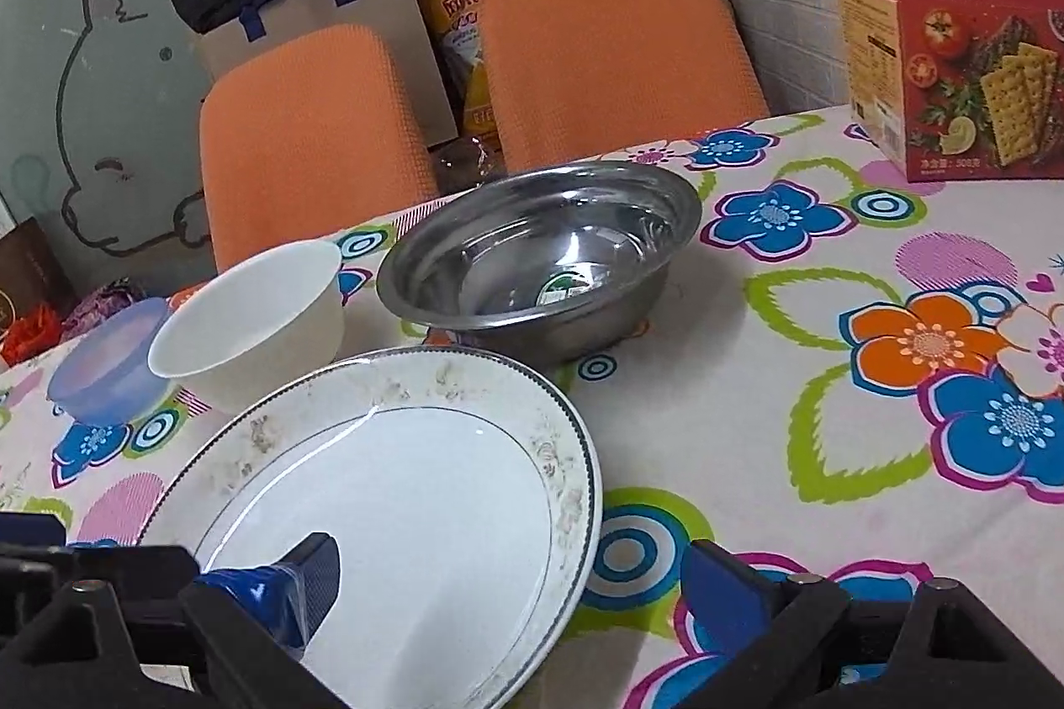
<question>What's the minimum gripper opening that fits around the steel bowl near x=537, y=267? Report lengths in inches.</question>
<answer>About 5.0 in across.</answer>
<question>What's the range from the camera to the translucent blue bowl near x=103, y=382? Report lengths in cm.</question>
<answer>It's 30.1 cm away.</answer>
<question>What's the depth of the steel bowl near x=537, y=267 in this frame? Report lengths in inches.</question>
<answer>11.8 in or so.</answer>
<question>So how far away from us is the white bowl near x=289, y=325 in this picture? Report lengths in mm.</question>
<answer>Depth: 262 mm.</answer>
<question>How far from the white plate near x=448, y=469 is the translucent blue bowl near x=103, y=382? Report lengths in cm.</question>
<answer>22.5 cm</answer>
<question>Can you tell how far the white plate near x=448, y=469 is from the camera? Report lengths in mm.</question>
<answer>Looks like 228 mm.</answer>
